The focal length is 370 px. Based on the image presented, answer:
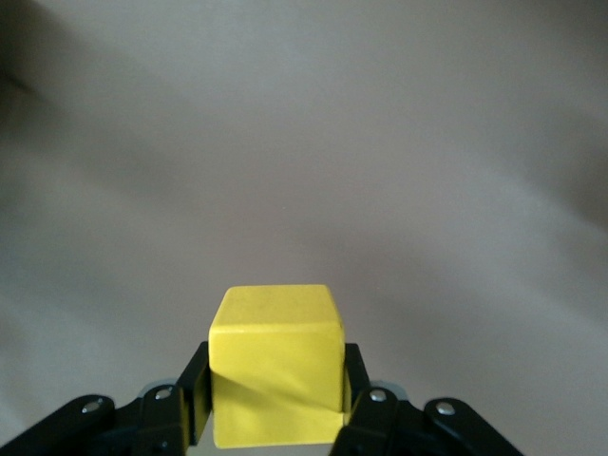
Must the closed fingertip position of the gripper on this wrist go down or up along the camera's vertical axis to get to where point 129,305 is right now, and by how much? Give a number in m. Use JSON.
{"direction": "down", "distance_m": 0.047}

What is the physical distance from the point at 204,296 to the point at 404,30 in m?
0.408

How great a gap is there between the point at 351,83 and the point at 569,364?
464mm

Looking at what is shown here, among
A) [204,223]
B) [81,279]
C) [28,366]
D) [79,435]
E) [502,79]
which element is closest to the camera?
[79,435]

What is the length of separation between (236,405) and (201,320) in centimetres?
39.9

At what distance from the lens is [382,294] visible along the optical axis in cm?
48.1

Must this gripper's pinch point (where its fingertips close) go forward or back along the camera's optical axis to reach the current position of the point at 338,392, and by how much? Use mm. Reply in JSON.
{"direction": "back", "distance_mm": 27}

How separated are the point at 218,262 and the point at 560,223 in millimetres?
430

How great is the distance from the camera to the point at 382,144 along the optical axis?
0.432 m

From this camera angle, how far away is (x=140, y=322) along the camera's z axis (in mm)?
520

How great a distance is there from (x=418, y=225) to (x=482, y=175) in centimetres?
9.4

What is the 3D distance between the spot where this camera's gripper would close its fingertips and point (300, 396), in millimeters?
29

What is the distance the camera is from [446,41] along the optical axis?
39.8 cm

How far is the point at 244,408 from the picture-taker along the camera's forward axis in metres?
0.136

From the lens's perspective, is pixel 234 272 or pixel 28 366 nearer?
pixel 234 272

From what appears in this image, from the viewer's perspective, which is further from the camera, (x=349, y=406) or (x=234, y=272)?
(x=234, y=272)

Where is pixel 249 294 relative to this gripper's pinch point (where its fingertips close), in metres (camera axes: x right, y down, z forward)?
(-0.016, -0.029, 0.008)

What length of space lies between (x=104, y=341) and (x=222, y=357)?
49.4 centimetres

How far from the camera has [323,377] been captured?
136mm

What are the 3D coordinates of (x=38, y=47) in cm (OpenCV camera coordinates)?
(-31.7, -21.6, 43.1)

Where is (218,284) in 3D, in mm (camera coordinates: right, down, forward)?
(-118, 74, 495)

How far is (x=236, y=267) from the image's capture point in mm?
487

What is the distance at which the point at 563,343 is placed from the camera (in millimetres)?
480

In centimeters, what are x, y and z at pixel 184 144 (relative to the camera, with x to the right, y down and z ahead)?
(-14.9, -10.4, 44.9)

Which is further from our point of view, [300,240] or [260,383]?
[300,240]

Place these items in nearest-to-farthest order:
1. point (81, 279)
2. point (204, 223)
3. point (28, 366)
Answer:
point (204, 223), point (81, 279), point (28, 366)

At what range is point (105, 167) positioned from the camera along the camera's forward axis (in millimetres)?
464
